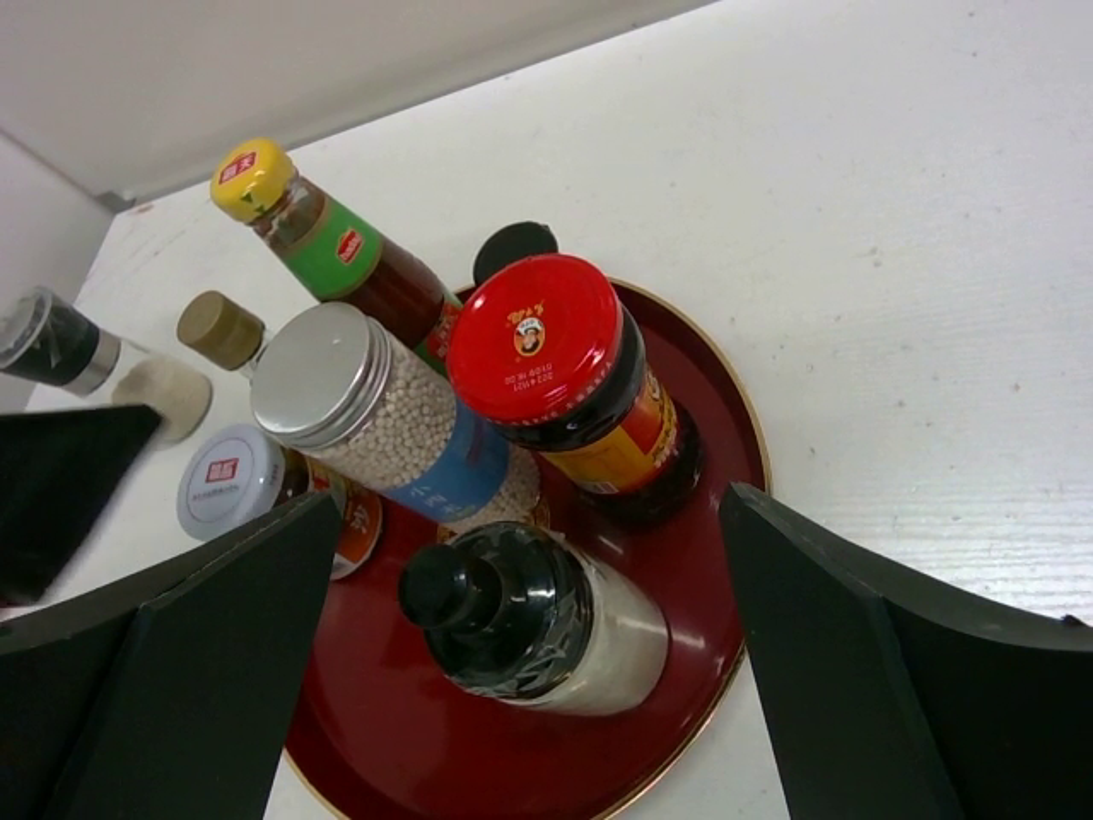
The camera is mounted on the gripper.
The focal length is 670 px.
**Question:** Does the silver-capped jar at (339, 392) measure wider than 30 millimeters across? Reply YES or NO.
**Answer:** YES

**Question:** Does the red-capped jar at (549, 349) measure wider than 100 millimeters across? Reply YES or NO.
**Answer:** NO

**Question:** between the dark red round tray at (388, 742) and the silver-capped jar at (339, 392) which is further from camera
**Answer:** dark red round tray

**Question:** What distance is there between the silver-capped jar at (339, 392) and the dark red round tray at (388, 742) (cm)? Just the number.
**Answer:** 20.1

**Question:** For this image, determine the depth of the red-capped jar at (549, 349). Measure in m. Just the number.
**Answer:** 0.226

